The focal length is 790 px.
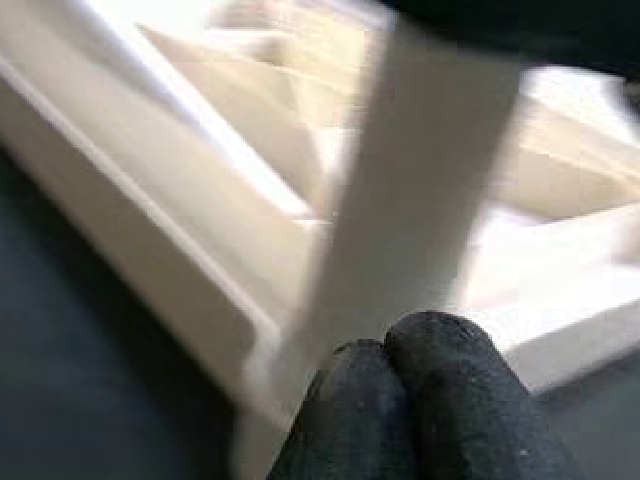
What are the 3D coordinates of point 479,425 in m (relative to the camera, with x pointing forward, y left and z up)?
(0.068, -0.014, -0.016)

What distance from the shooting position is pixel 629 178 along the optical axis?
43.7 cm

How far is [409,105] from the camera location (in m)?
0.14

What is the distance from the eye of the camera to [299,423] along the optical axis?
0.08 metres

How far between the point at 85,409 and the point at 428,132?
130mm

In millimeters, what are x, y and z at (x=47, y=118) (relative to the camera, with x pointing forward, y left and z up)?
(277, 94, 42)

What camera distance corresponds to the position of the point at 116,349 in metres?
0.24

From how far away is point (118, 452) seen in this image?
0.682 ft

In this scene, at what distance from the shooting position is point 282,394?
178 millimetres

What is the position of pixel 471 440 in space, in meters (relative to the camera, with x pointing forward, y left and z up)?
(0.067, -0.013, -0.017)

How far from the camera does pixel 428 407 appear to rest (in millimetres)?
74

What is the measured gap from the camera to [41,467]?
0.20 m

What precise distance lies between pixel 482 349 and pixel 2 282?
8.22 inches

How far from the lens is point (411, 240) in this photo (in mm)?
154
